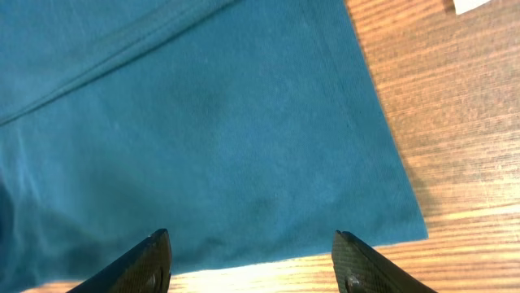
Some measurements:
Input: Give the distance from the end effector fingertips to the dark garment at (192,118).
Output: 0.133 meters
